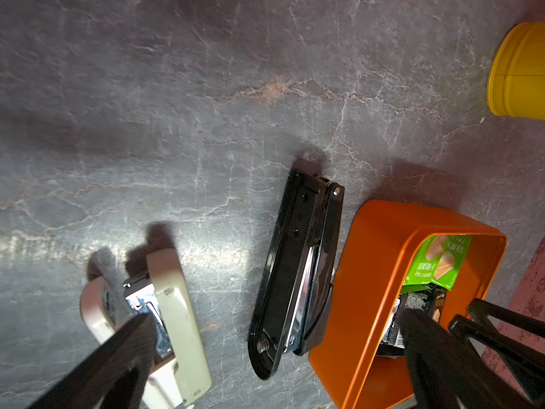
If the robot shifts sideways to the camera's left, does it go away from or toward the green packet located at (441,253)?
away from
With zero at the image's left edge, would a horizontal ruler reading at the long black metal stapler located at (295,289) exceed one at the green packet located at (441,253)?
no
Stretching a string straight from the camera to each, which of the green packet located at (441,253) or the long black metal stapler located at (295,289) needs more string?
the green packet
